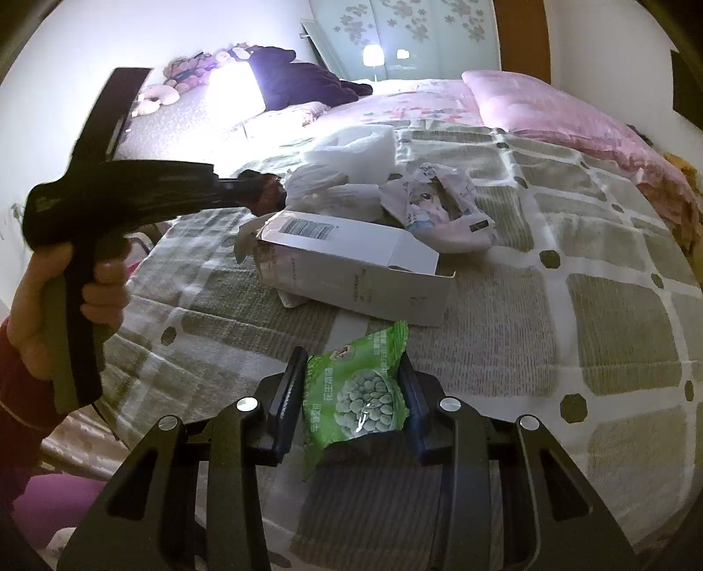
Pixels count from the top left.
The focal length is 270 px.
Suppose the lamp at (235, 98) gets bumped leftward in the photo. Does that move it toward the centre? No
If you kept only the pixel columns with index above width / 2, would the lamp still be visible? No
